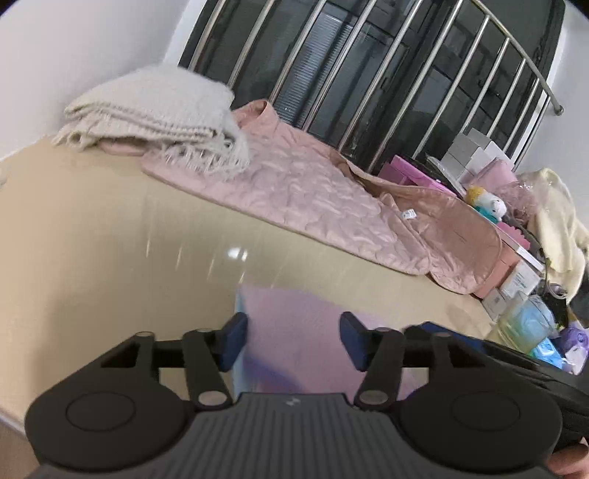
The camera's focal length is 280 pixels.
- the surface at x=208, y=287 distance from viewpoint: 22.9 centimeters
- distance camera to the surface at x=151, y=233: 25.2 centimeters
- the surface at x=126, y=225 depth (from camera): 24.2 centimeters
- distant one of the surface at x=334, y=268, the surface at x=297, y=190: the surface at x=297, y=190
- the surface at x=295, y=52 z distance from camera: 64.8 centimeters
